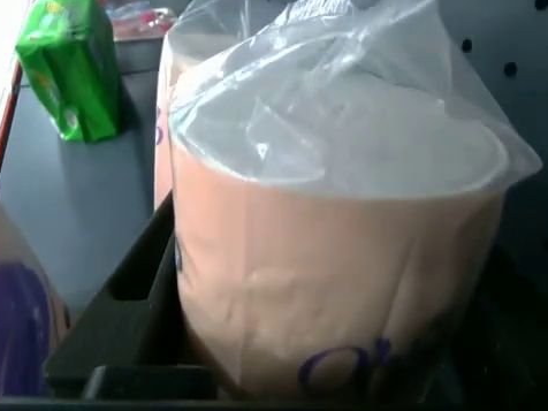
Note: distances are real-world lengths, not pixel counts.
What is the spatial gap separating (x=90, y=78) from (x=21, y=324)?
0.977ft

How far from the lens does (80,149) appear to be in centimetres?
42.5

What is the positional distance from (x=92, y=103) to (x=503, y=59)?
378mm

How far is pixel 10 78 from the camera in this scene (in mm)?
521

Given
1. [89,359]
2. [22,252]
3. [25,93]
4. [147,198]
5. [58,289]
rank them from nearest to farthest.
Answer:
[89,359], [22,252], [58,289], [147,198], [25,93]

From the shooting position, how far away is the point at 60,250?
317mm

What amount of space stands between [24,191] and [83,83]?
0.12m

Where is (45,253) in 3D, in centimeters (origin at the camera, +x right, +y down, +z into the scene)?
(-19.0, 4.0, 31.4)

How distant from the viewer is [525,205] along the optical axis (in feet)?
0.55

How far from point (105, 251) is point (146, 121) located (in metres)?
0.20

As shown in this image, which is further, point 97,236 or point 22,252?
point 97,236

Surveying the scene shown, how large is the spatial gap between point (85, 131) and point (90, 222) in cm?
13.1

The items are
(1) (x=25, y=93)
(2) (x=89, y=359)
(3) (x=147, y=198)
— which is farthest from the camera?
(1) (x=25, y=93)

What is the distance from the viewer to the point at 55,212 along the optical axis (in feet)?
1.15

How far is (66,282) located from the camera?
0.29m

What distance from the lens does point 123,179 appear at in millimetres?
388

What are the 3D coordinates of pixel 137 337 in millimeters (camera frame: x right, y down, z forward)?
(-27, 26, 74)

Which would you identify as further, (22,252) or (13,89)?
(13,89)

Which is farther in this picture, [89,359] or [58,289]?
[58,289]

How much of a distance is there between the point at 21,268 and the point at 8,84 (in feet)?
1.52

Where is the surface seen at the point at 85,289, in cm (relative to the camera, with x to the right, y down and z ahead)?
(-14.5, 6.5, 29.0)

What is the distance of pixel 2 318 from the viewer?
148 millimetres

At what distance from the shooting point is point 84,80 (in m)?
0.38
